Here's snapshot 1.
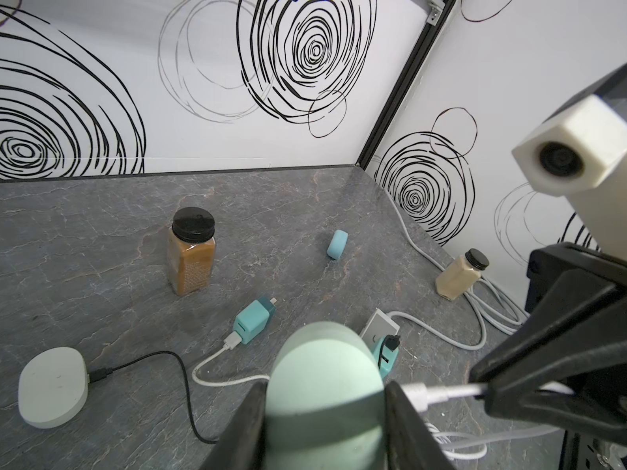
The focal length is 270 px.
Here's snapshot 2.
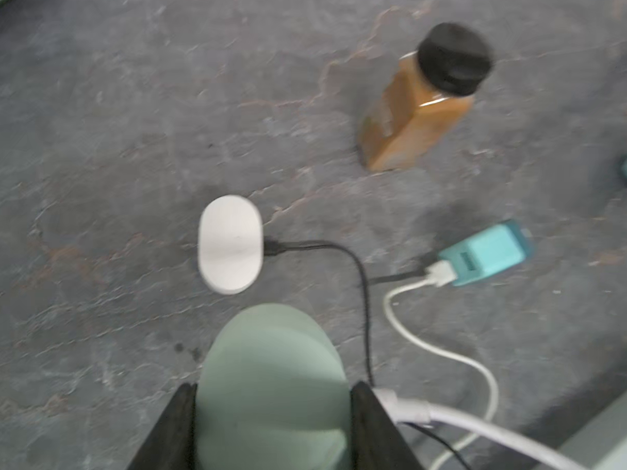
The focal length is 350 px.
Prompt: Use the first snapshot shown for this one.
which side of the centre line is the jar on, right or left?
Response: left

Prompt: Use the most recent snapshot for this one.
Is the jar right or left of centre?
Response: right

